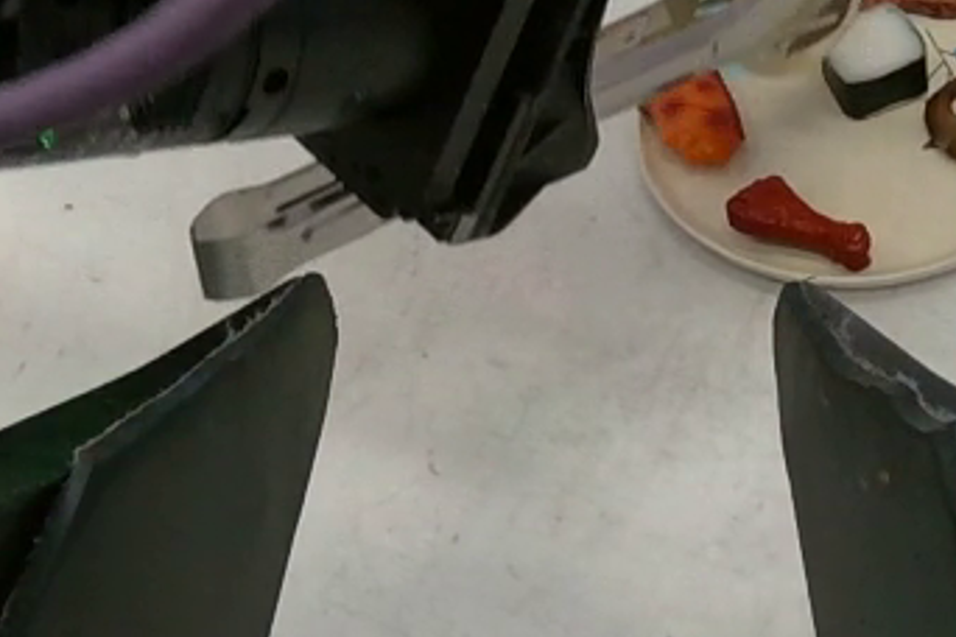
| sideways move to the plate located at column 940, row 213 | 5.9 in to the right |
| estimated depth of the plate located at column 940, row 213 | 18.2 in |
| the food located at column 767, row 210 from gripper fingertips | 12.7 in |
